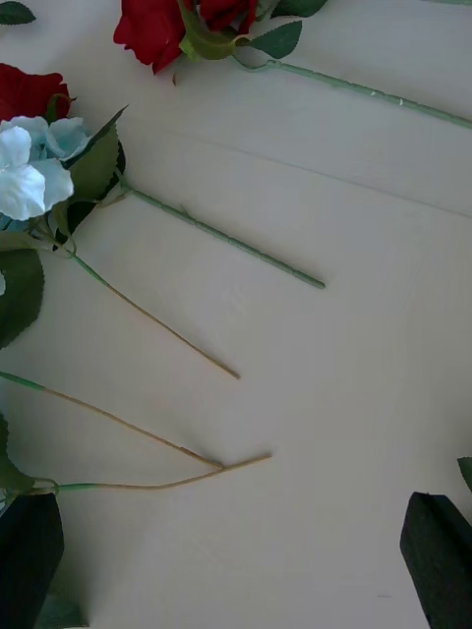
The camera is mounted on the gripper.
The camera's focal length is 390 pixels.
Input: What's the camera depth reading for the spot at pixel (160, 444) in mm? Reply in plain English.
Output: Around 325 mm.
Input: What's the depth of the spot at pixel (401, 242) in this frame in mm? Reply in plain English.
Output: 337 mm or so.
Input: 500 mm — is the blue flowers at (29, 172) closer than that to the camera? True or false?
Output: True.
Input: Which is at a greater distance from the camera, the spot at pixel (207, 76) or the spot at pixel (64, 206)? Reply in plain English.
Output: The spot at pixel (207, 76) is farther.
